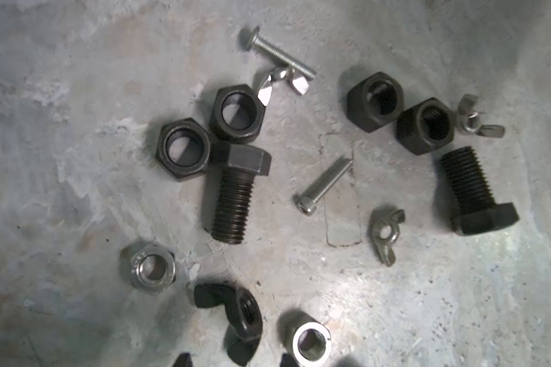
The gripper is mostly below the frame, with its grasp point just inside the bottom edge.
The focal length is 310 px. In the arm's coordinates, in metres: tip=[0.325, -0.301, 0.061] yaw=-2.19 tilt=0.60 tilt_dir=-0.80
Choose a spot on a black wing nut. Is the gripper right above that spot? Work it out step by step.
Black wing nut: pixel (245, 313)
Going straight down, the gripper lands at: (228, 325)
Gap right in the image ≈ 0.008 m
Gap up in the image ≈ 0.004 m
Image right, in the arm's axes = (cos(yaw), sin(yaw)) = (cos(-2.19), sin(-2.19)) = (-0.580, -0.814)
Image up, in the arm's axes = (-sin(yaw), cos(yaw)) = (0.814, -0.580)
Move = gap right × image right + gap up × image up = 0.008 × (-0.580, -0.814) + 0.004 × (0.814, -0.580) = (-0.001, -0.009) m
Target = tip + move = (0.325, -0.301) + (-0.001, -0.009) = (0.324, -0.310) m
Length of the move = √((-0.001)² + (-0.009)²) = 0.009 m
Lined up (within 0.02 m)? 0.009 < 0.02, so yes
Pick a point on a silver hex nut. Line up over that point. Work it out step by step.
Silver hex nut: pixel (311, 343)
Going straight down, the gripper lands at: (228, 325)
Gap right in the image ≈ 0.043 m
Gap up in the image ≈ -0.014 m
Image right, in the arm's axes = (cos(yaw), sin(yaw)) = (cos(-2.19), sin(-2.19)) = (-0.580, -0.814)
Image up, in the arm's axes = (-sin(yaw), cos(yaw)) = (0.814, -0.580)
Move = gap right × image right + gap up × image up = 0.043 × (-0.580, -0.814) + (-0.014) × (0.814, -0.580) = (-0.036, -0.027) m
Target = tip + move = (0.325, -0.301) + (-0.036, -0.027) = (0.289, -0.328) m
Length of the move = √((-0.036)² + (-0.027)²) = 0.045 m
Lined up before the move (within 0.02 m)? 0.045 ≥ 0.02, so no
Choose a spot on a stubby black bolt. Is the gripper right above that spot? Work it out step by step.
Stubby black bolt: pixel (233, 194)
Going straight down, the gripper lands at: (228, 325)
Gap right in the image ≈ 0.002 m
Gap up in the image ≈ 0.052 m
Image right, in the arm's axes = (cos(yaw), sin(yaw)) = (cos(-2.19), sin(-2.19)) = (-0.580, -0.814)
Image up, in the arm's axes = (-sin(yaw), cos(yaw)) = (0.814, -0.580)
Move = gap right × image right + gap up × image up = 0.002 × (-0.580, -0.814) + 0.052 × (0.814, -0.580) = (0.041, -0.032) m
Target = tip + move = (0.325, -0.301) + (0.041, -0.032) = (0.366, -0.333) m
Length of the move = √(0.041² + (-0.032)²) = 0.052 m
Lined up (within 0.02 m)? 0.052 ≥ 0.02, so no
